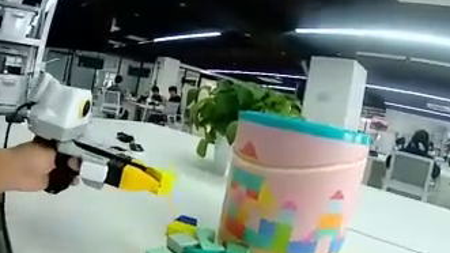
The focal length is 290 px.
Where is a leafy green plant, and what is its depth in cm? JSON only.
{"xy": [214, 110], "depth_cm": 80.4}
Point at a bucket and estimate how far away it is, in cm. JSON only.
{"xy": [295, 177], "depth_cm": 33.0}
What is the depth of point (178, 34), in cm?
560.3
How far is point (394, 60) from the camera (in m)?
4.707
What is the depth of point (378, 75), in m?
5.491
